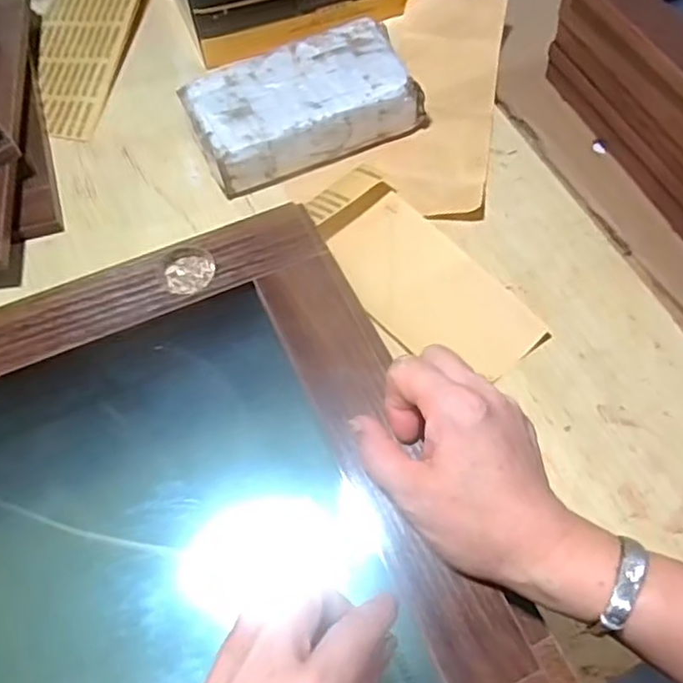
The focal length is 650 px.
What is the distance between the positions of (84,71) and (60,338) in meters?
0.454

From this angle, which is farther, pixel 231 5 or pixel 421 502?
pixel 231 5

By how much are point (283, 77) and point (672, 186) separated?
1.238 feet

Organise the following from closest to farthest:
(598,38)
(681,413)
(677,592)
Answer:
(677,592)
(681,413)
(598,38)

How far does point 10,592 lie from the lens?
1.696 ft

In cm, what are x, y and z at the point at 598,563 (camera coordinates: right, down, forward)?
(11.4, 9.8, 27.8)

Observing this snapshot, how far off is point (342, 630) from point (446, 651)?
6.2 centimetres

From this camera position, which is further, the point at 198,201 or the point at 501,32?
the point at 501,32

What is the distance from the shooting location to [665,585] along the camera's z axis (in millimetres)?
274

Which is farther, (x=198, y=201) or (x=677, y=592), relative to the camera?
(x=198, y=201)

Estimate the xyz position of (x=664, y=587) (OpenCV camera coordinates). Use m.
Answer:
(0.142, 0.108, 0.273)

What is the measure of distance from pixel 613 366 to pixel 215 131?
407 millimetres

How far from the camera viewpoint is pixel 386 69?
64.3cm

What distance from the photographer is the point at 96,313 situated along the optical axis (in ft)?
1.286

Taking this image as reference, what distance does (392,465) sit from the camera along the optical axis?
12.11 inches

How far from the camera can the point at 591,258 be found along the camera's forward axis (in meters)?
0.594

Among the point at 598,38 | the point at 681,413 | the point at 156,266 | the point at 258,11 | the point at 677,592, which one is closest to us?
the point at 677,592

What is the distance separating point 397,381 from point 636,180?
1.516 ft

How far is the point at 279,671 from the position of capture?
0.238m

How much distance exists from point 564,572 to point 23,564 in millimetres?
437

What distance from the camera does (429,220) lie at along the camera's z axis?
61.7cm

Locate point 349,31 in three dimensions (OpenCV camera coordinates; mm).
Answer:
(9, -302, 662)

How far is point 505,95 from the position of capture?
0.731m
